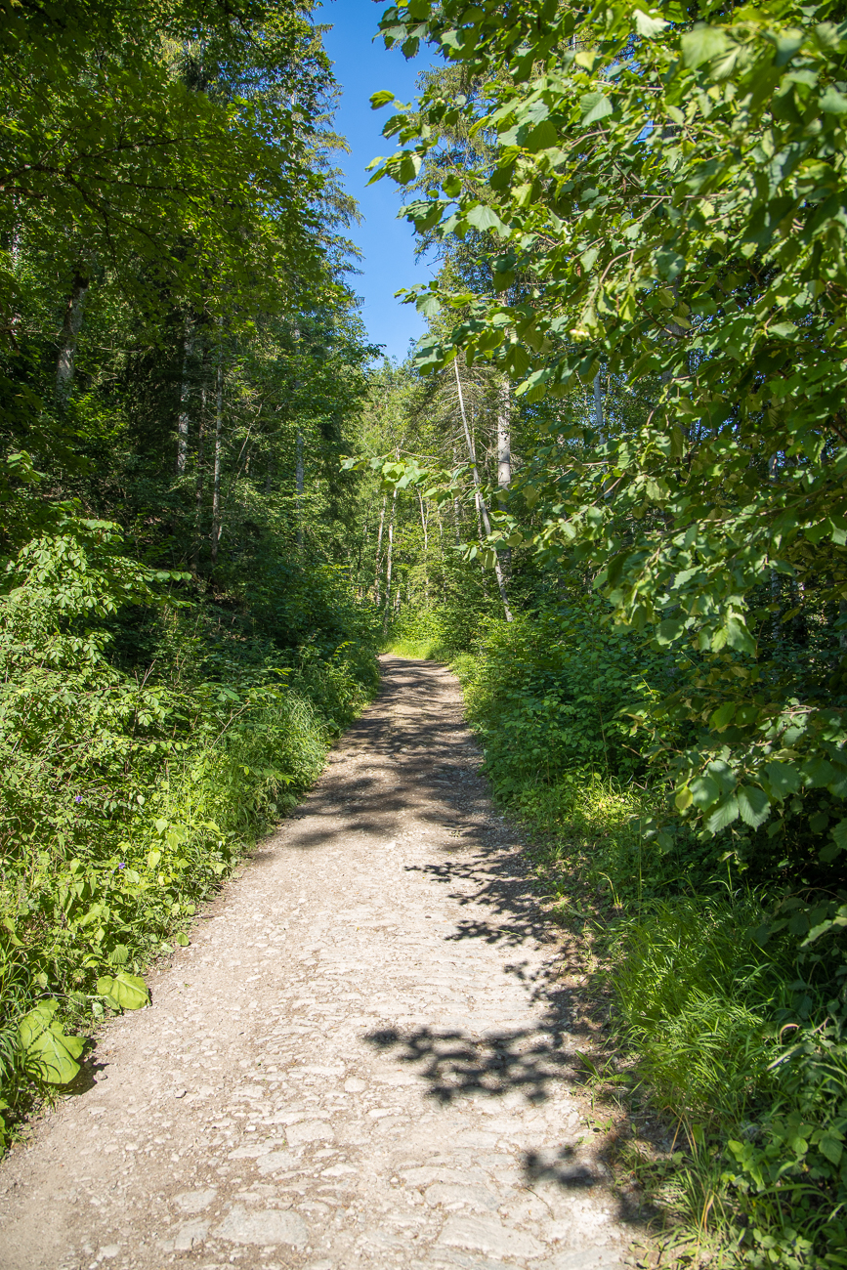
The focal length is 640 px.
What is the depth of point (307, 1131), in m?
2.77
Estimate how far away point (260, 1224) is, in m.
2.32
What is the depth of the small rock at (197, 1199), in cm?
244.5
